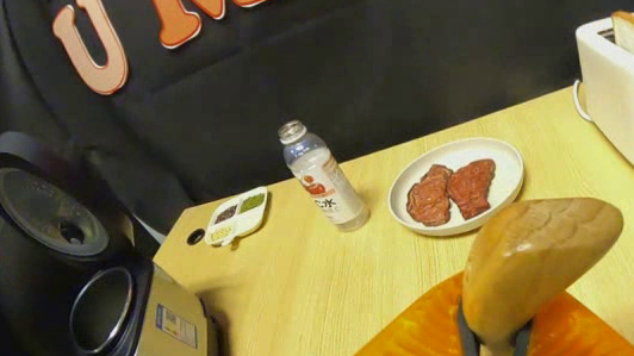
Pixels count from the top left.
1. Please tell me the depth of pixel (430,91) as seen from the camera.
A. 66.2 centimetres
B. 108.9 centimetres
A
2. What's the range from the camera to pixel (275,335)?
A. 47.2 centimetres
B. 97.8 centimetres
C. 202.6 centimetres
A
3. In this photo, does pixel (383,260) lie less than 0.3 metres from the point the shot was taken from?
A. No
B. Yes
A
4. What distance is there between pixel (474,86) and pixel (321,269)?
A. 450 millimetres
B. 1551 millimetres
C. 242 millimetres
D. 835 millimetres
A
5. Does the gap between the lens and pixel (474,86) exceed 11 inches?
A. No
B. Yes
B
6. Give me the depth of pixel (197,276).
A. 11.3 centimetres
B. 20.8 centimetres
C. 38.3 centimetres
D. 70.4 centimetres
D
